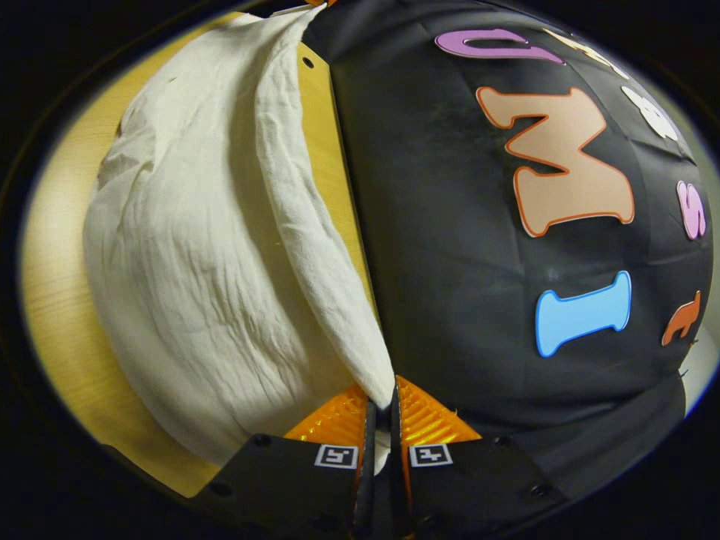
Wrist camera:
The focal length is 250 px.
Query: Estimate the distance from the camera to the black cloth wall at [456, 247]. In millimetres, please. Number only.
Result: 446
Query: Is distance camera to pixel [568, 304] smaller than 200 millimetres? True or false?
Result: false
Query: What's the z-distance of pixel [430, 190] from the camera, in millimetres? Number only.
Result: 459
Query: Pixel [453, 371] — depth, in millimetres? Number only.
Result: 478
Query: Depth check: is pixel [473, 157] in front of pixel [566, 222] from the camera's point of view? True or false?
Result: false
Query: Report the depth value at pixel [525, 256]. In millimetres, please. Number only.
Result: 390
